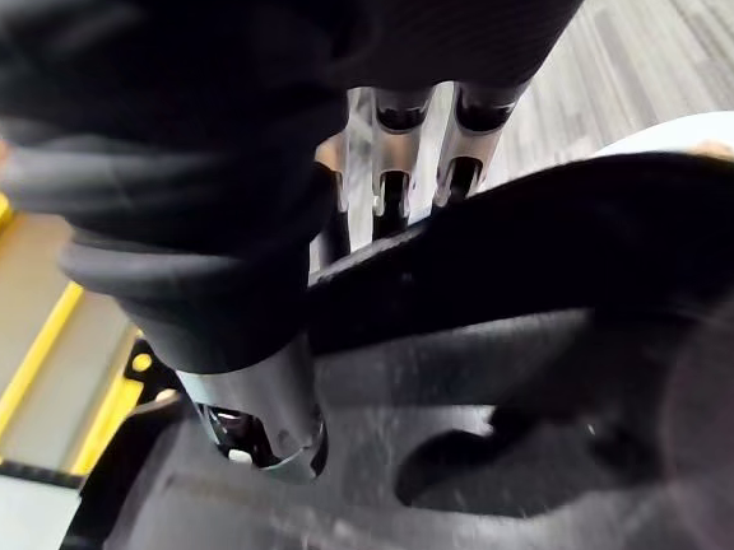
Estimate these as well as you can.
depth of the spot at pixel (310, 471)
Measure in cm. Answer in JSON.
=> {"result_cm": 9.4}
depth of the spot at pixel (238, 420)
Measure in cm. Answer in JSON.
=> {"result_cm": 7.5}
depth of the spot at pixel (530, 535)
Measure in cm. Answer in JSON.
=> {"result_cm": 10.6}
depth of the spot at pixel (296, 246)
Measure in cm. Answer in JSON.
=> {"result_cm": 6.2}
depth of the spot at pixel (650, 516)
Measure in cm. Answer in JSON.
=> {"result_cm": 11.1}
depth of the spot at pixel (709, 97)
Measure in cm. Answer in JSON.
=> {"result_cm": 67.2}
Range to the spot at pixel (709, 466)? Measure in cm. Answer in JSON.
=> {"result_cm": 10.2}
